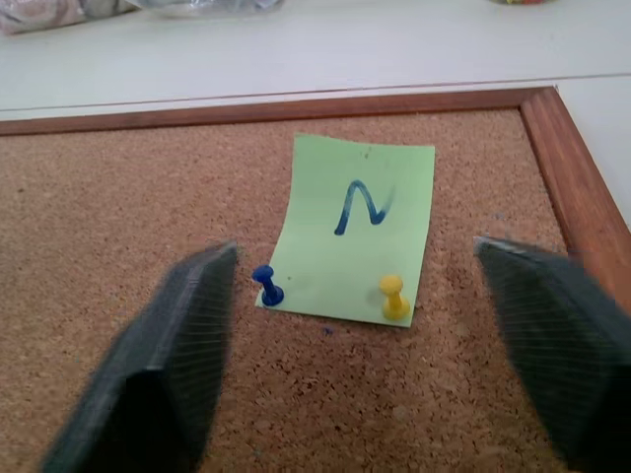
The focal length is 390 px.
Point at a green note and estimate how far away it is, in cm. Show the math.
Position in the image: (329, 261)
Edge pixels: (285, 219), (426, 238)
Span in the image = √((426 - 285)² + (238 - 219)²) = 142 px
Actual span ≈ 5.3 cm
Distance = focal length · actual span / span in the image = 390 · 5.3 / 142 = 14.6 cm
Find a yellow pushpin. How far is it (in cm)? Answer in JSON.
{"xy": [395, 305], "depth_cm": 11.1}
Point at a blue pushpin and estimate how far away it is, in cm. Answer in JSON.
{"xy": [272, 293], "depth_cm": 12.2}
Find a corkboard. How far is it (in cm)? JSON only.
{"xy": [102, 209], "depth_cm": 17.7}
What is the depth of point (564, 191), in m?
0.138
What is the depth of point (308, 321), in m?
0.119
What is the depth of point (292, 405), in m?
0.103
